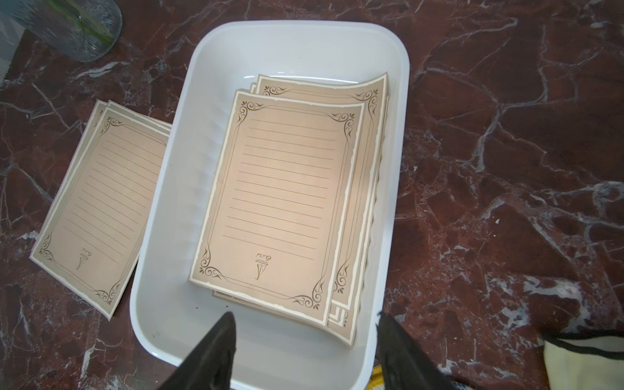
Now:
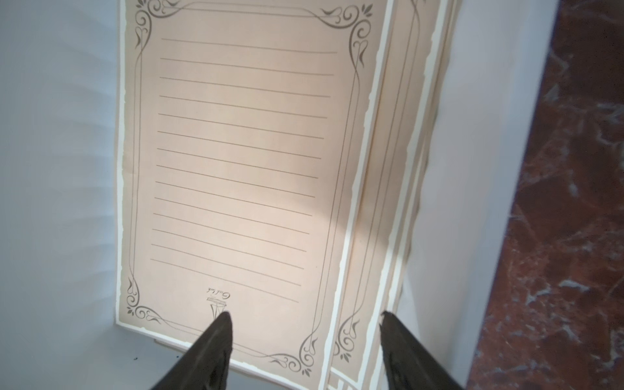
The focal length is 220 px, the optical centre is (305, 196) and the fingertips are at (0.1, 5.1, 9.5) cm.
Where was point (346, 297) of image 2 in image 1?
[341, 252]
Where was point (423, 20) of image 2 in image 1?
[374, 121]
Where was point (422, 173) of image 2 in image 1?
[376, 183]
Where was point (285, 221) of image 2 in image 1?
[308, 211]
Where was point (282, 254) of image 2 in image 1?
[305, 230]
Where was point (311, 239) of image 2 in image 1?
[322, 221]
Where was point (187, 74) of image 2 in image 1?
[261, 136]
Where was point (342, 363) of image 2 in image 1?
[338, 295]
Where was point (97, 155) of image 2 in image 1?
[205, 172]
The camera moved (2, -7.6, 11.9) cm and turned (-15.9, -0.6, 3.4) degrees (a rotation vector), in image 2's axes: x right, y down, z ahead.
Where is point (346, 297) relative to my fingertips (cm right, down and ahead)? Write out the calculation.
Same point in image 1: (341, 252)
Lens distortion: small
Corrected for the turn = (341, 252) rotated by (15.9, 0.6, -3.4) degrees = (344, 188)
Parallax in y = 188 − 297 = -109 px
Pixels from centre = 188 − 196 = -8 px
Depth = (focal length × move down − pixels from centre × move ahead) ÷ parallax = (220 × (-7.6) − (-8) × 11.9) ÷ (-109) = (-1672 − (-95.2)) ÷ (-109) = -1576.8 ÷ (-109) = 14.5 cm
Right of the camera ≈ 2.8 cm
Down from the camera ≈ 6.2 cm
From the fingertips = (right, down, depth) − fingertips = (2.8, 6.2, 14.5) − (0.1, 5.1, 9.5) = (2.7, 1.1, 5.0) cm
Between the fingers? no
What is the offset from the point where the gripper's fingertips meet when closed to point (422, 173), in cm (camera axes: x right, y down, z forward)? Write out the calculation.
Same point in image 1: (376, 183)
Lens distortion: small
Corrected for the turn = (376, 183) rotated by (15.9, 0.6, -3.4) degrees = (380, 114)
Parallax in y = 114 − 173 = -59 px
Pixels from centre = 114 − 196 = -82 px
Depth = (focal length × move down − pixels from centre × move ahead) ÷ parallax = (220 × (-7.6) − (-82) × 11.9) ÷ (-59) = (-1672 − (-975.8)) ÷ (-59) = -696.2 ÷ (-59) = 11.8 cm
Right of the camera = (x − centre x) × depth ÷ focal length = (422 − 305) × 11.8 ÷ 220 = 6.3 cm
Down from the camera = (y − centre y) × depth ÷ focal length = (173 − 196) × 11.8 ÷ 220 = -1.2 cm
From the fingertips = (right, down, depth) − fingertips = (6.3, -1.2, 11.8) − (0.1, 5.1, 9.5) = (6.2, -6.3, 2.3) cm
Between the fingers? no
